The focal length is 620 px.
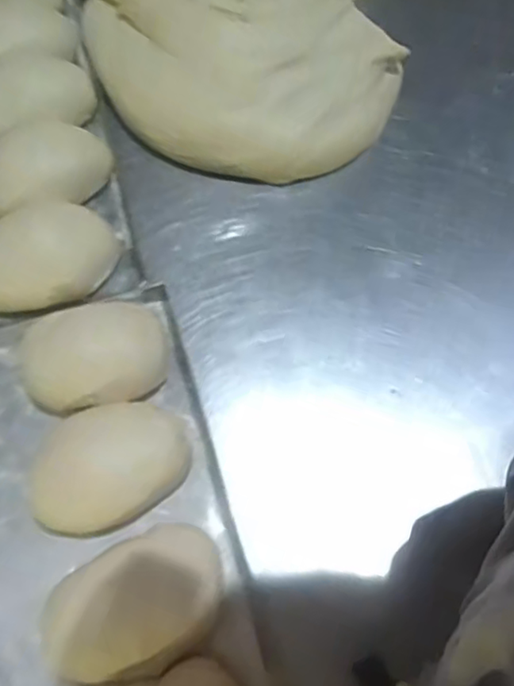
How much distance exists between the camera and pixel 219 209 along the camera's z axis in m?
0.63

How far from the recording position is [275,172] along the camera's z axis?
25.08 inches

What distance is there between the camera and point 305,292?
0.59 meters

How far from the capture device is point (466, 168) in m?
0.65

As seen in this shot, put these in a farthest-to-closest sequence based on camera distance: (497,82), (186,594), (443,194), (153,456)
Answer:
(497,82)
(443,194)
(153,456)
(186,594)

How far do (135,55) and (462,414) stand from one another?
0.48 m

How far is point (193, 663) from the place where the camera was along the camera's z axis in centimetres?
46.1

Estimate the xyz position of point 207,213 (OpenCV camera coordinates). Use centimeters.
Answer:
(-5.0, -13.2, 62.9)

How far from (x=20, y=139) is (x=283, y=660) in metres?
0.50

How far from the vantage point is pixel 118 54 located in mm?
655

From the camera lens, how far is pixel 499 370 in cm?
57.2

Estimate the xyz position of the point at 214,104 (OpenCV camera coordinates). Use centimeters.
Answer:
(-4.2, -23.8, 61.1)

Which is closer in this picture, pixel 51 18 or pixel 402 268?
pixel 402 268

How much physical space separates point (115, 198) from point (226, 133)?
13.0cm

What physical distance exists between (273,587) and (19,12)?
2.164 ft

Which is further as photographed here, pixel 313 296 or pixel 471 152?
pixel 471 152

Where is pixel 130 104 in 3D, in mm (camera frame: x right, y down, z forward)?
(-132, -250, 644)

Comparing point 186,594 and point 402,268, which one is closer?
point 186,594

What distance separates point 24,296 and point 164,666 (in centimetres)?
32.4

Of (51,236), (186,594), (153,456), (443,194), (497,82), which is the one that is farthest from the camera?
(497,82)

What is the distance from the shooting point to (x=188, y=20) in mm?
602

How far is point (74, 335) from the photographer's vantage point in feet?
1.67

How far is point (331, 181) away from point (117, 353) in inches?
11.18
